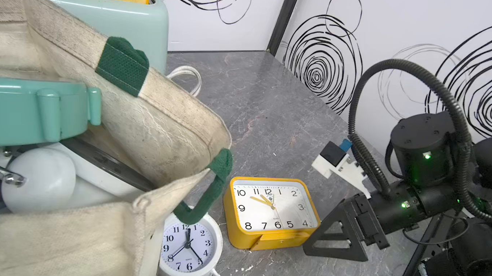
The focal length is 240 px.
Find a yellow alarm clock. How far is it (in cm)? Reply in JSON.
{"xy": [269, 205], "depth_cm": 40.0}
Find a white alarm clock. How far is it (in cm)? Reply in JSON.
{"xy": [191, 243], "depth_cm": 31.0}
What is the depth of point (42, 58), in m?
0.22
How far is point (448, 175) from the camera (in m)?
0.27
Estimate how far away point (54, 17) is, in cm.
19.9
